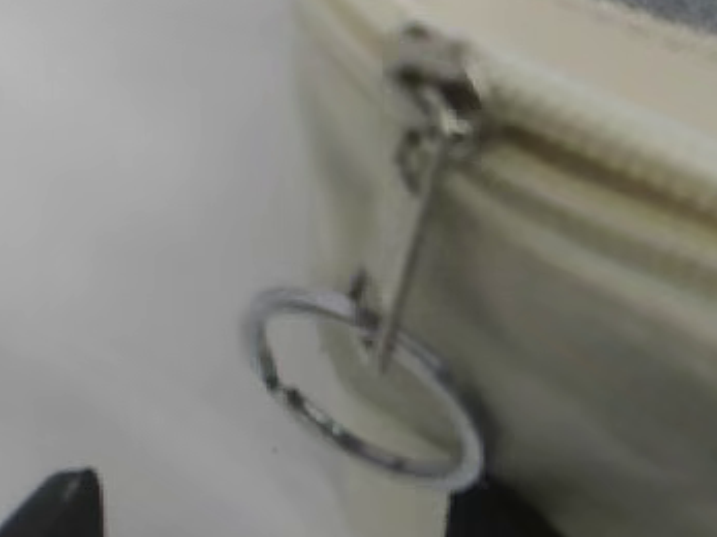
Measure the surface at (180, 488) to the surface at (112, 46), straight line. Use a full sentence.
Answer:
As the crow flies, the surface at (180, 488) to the surface at (112, 46) is 128 mm.
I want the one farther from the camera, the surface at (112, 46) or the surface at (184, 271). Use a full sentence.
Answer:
Looking at the surface at (112, 46) and the surface at (184, 271), the one further back is the surface at (112, 46).
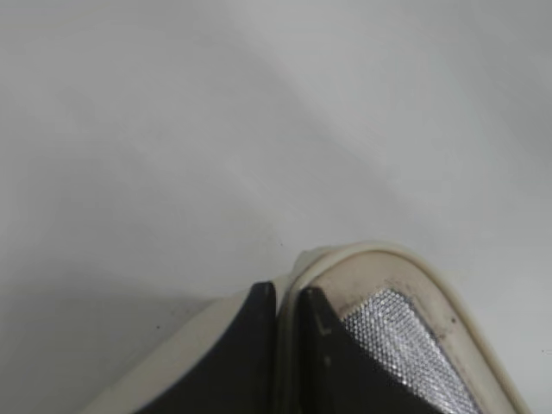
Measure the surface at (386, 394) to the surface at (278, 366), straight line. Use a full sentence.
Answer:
As the crow flies, the surface at (386, 394) to the surface at (278, 366) is 40 mm.
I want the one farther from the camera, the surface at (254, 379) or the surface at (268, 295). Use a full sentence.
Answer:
Looking at the surface at (254, 379) and the surface at (268, 295), the one further back is the surface at (268, 295).
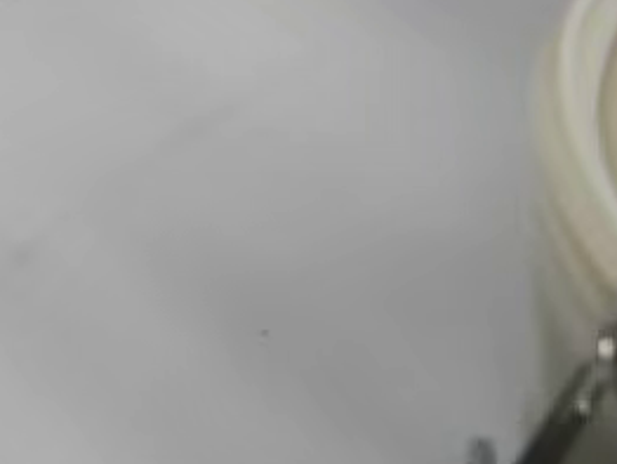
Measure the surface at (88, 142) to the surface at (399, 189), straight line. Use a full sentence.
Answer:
As the crow flies, the surface at (88, 142) to the surface at (399, 189) is 79 mm.
